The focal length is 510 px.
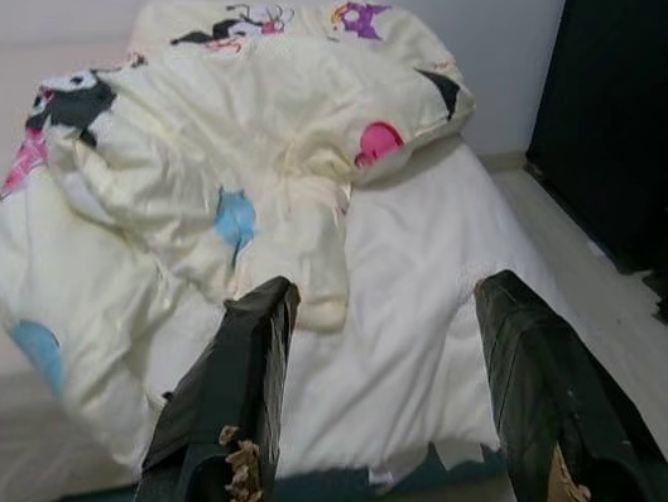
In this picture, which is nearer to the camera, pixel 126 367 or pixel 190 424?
pixel 190 424

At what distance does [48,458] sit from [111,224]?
26.1 cm

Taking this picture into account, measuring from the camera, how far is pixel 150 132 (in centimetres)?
51.2

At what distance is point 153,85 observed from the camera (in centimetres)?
56.7

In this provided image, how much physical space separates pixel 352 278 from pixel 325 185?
13.7 cm

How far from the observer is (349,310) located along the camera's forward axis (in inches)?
19.53

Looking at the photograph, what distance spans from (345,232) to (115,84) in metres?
0.303

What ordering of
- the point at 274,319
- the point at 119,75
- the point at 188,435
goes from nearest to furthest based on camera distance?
the point at 188,435, the point at 274,319, the point at 119,75

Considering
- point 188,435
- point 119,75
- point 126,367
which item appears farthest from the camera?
point 119,75

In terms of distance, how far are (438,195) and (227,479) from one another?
1.931 ft

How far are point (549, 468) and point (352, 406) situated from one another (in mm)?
417

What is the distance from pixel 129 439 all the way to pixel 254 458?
1.346 feet

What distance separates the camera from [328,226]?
21.38 inches

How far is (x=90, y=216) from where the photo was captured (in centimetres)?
48.5

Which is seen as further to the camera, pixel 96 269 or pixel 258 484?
pixel 96 269

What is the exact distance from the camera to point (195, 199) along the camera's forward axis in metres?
0.494

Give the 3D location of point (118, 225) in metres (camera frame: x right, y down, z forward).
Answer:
(-0.199, -0.024, 0.474)

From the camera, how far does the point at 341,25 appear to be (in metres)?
0.958

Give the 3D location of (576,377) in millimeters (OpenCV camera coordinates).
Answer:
(34, 18, 73)

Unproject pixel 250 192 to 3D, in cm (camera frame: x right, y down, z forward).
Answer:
(-9.2, -6.4, 56.6)

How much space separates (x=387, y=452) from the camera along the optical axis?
18.68 inches

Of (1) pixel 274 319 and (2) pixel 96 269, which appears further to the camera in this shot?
(2) pixel 96 269

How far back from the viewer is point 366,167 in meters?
0.595
